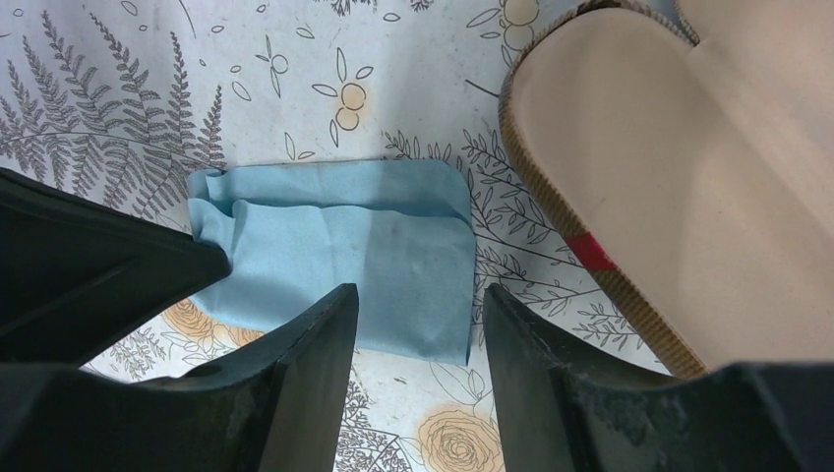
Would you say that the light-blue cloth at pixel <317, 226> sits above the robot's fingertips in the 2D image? Yes.
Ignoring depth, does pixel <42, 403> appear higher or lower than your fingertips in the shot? Lower.
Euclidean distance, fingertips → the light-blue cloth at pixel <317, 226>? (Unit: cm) Around 4.9 cm.
